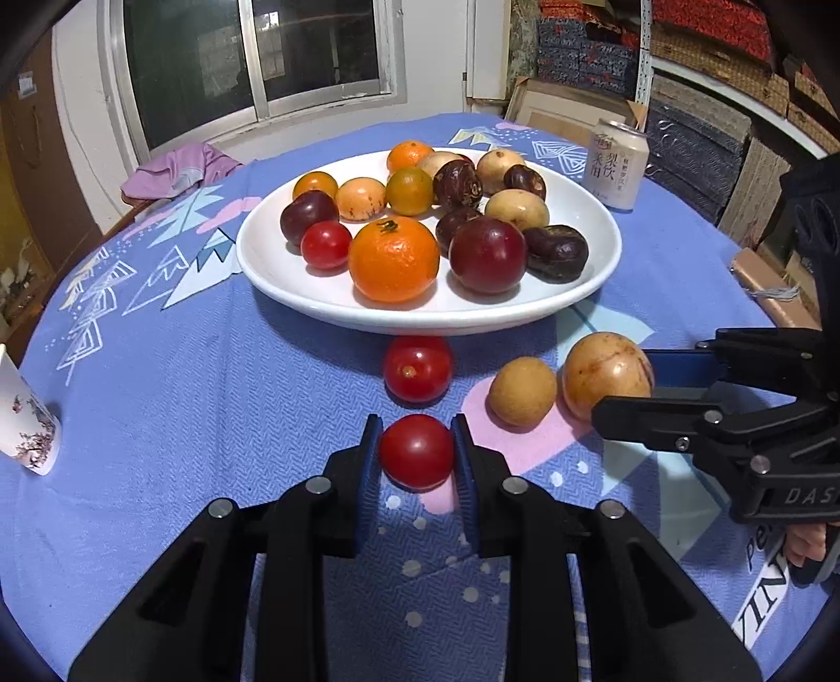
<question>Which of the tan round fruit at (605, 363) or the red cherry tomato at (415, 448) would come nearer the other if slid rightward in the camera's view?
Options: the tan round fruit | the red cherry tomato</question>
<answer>the red cherry tomato</answer>
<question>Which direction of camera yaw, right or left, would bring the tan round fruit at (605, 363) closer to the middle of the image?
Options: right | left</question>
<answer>right</answer>
